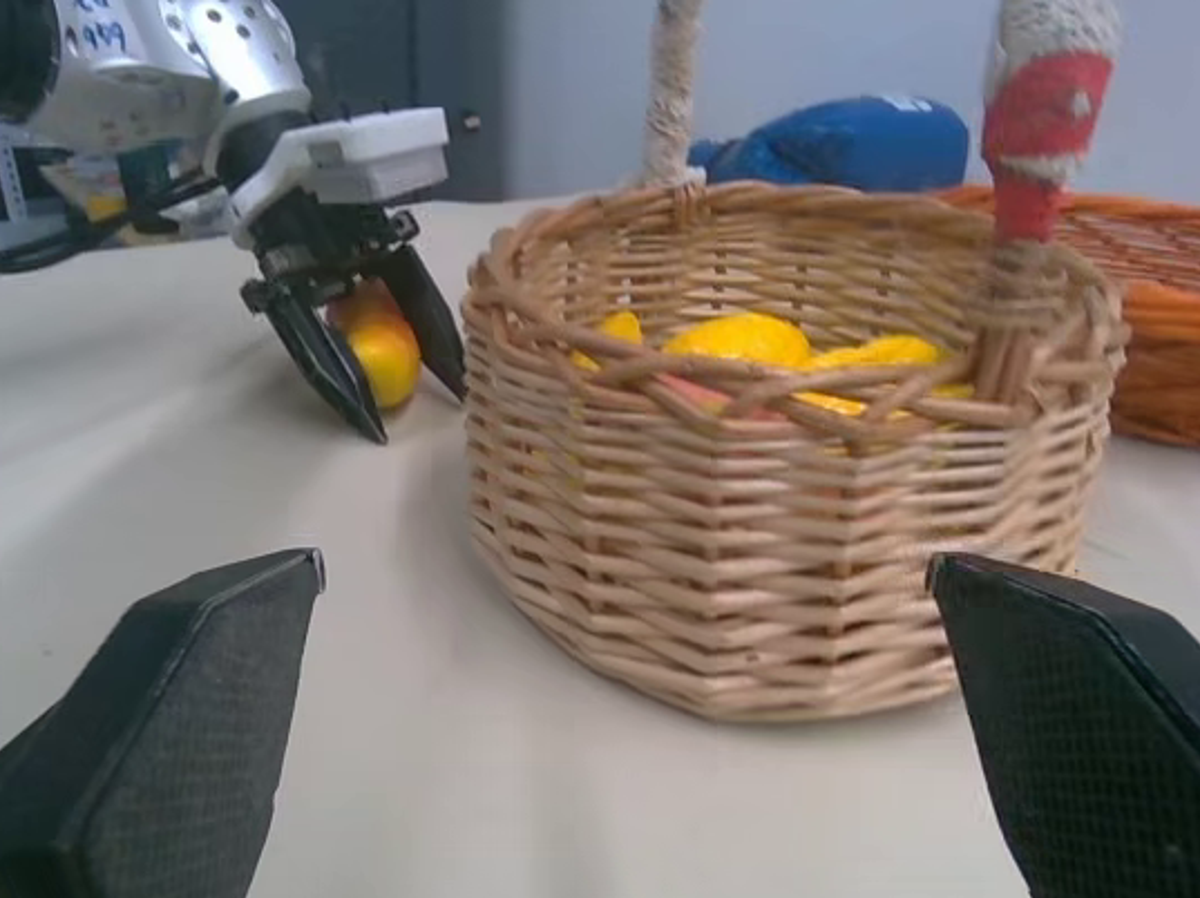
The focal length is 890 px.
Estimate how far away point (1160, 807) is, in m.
0.06
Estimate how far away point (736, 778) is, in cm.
21.7
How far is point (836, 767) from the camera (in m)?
0.22
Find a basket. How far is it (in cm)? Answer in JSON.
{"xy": [725, 559], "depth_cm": 21.0}
